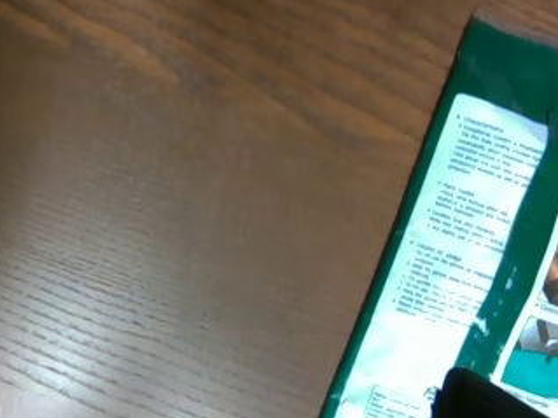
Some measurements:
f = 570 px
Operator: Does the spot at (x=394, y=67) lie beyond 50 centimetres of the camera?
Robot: No.
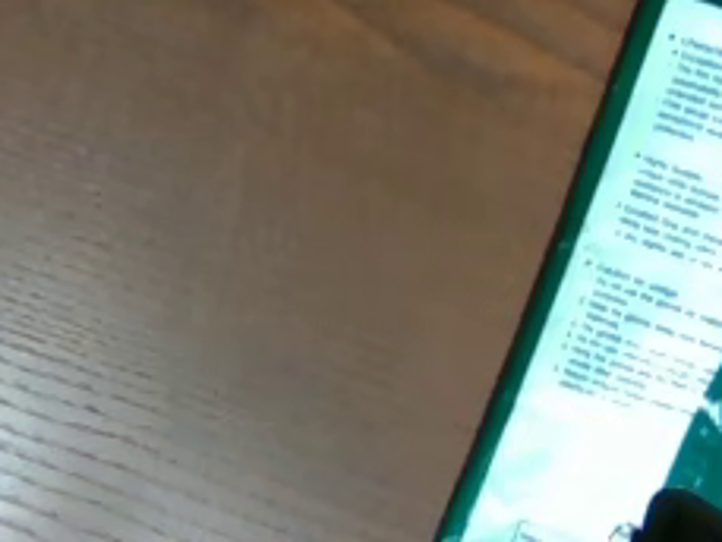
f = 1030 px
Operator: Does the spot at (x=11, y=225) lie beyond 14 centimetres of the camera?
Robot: Yes.
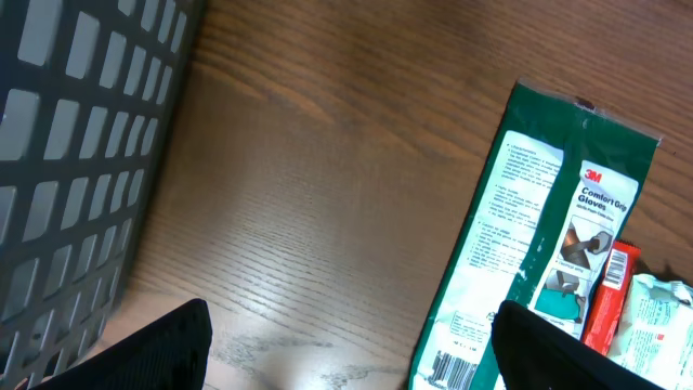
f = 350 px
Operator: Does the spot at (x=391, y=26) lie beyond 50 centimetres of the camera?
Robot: No.
